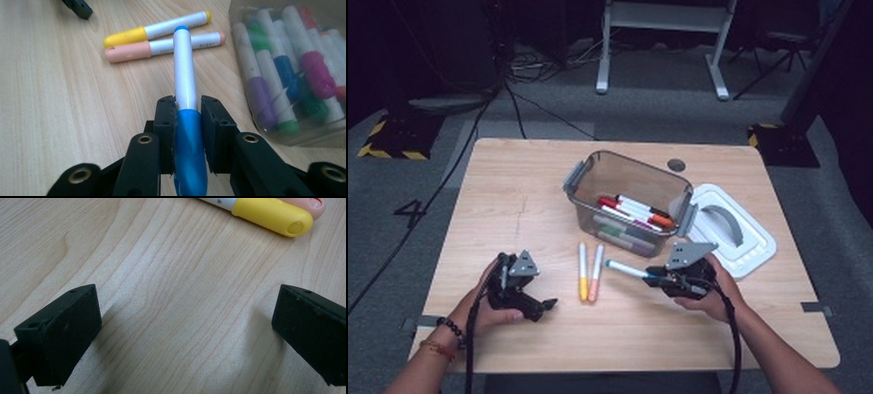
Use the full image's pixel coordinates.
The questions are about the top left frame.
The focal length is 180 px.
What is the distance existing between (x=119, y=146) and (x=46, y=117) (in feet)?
0.234

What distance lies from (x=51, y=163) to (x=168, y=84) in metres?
0.118

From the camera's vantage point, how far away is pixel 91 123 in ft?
0.507

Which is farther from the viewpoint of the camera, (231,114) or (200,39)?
(200,39)

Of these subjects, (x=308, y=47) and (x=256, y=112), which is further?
(x=308, y=47)

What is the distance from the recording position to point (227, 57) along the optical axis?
203mm

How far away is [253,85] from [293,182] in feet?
0.415

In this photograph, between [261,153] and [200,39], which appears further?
[200,39]

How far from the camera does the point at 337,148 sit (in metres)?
0.156

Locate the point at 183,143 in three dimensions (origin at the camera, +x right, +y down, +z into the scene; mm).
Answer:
(5, 23, 89)

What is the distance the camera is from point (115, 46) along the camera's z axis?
181 mm

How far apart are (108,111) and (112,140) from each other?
0.028 metres

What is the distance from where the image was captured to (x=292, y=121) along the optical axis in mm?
140

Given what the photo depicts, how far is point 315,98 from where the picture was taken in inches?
5.69

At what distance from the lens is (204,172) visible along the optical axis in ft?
0.276

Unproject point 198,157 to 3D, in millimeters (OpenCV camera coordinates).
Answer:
(13, 29, 86)

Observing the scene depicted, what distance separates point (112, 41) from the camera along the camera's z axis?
184mm
